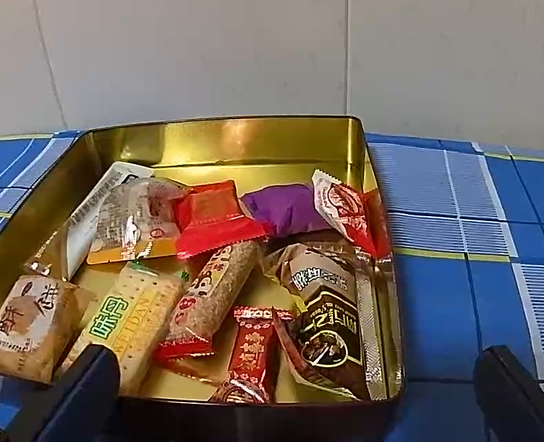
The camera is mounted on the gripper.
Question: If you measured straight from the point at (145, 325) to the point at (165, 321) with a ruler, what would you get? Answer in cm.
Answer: 1.2 centimetres

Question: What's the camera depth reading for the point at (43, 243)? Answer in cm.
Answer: 32.6 centimetres

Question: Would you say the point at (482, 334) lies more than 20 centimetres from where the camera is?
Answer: Yes

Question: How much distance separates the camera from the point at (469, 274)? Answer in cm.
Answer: 28.0 centimetres

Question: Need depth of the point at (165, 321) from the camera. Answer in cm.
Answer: 24.8 centimetres

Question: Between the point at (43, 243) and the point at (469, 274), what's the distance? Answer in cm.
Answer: 34.0 centimetres

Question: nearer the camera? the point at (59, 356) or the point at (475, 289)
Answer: The point at (59, 356)

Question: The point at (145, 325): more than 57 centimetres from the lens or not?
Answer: No

